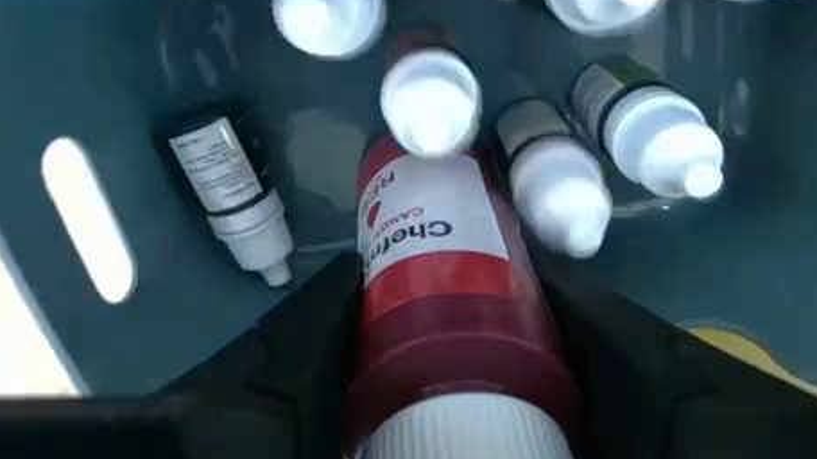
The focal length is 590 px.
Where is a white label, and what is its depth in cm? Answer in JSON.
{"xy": [208, 149], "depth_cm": 12.8}
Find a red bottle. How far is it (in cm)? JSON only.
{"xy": [459, 330], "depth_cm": 7.5}
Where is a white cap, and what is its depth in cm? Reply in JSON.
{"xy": [466, 450], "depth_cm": 6.5}
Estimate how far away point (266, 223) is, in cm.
13.9
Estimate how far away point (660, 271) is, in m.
0.128
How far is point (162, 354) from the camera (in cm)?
11.8
